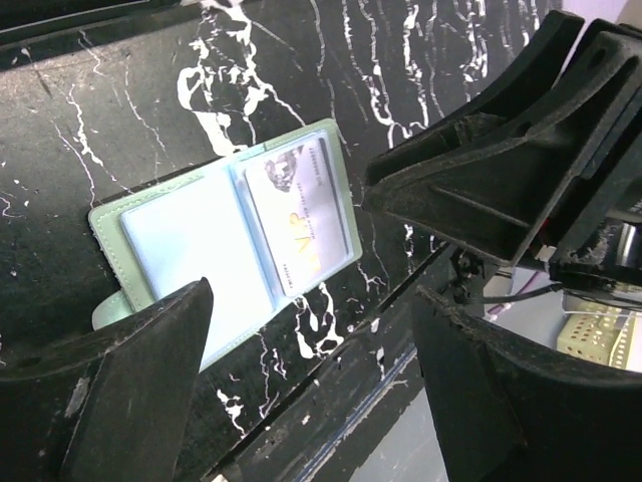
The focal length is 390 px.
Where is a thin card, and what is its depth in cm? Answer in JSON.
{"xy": [288, 180], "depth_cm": 23.5}
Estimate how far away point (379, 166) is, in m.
0.219
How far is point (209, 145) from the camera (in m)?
0.209
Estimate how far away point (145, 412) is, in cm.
9.3
